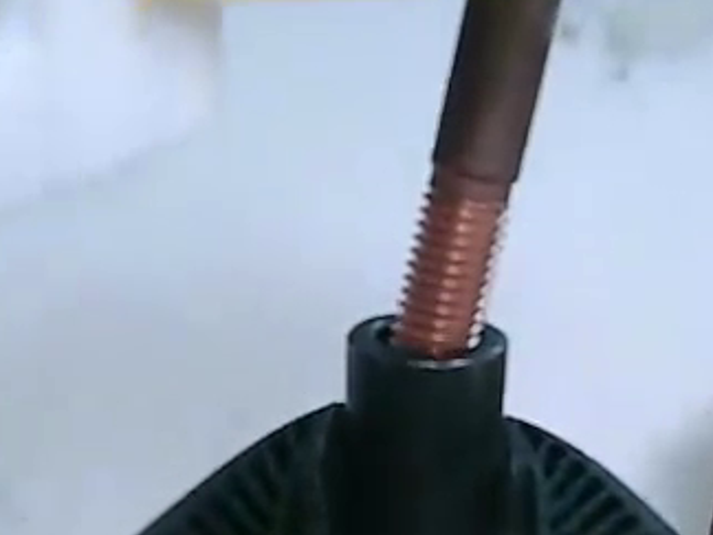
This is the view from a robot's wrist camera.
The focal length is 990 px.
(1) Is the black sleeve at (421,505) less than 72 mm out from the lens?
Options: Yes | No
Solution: No
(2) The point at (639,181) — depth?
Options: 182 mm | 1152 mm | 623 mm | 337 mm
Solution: 337 mm
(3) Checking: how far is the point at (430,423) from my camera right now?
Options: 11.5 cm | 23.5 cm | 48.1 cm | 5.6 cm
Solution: 11.5 cm
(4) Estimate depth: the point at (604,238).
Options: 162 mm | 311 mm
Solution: 311 mm
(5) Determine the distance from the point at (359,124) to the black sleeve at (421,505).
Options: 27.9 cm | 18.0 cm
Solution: 27.9 cm
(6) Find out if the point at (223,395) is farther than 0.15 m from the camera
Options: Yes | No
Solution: Yes
